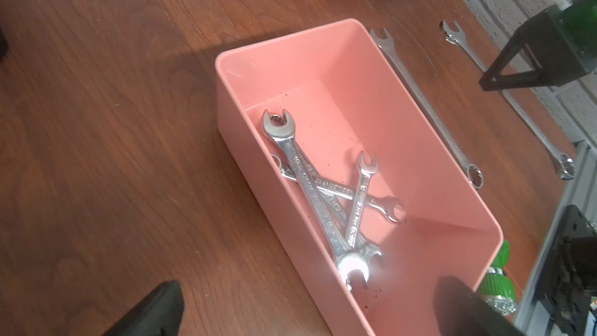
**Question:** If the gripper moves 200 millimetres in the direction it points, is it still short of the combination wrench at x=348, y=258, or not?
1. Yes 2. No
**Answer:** 2

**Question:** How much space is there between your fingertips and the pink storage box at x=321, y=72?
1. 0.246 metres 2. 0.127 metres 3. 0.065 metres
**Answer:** 1

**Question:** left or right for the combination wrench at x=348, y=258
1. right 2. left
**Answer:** 1

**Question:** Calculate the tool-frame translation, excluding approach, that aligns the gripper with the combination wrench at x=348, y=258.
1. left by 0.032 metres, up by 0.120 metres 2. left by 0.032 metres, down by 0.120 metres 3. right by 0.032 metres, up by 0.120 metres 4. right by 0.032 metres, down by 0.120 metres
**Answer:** 4

